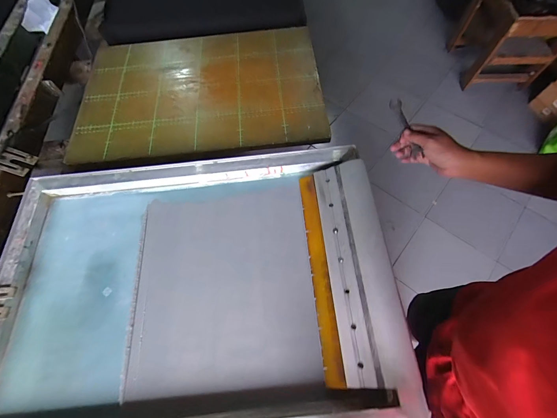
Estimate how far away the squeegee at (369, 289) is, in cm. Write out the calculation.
Edges: (341, 165), (382, 387)
True size ≈ 37.8 cm
Apparent size = √((382 − 341)² + (387 − 165)²) = 226 px
Focal length ≈ 260 px
Depth = focal length × true size / apparent size = 260 × 37.8 / 226 = 43.5 cm
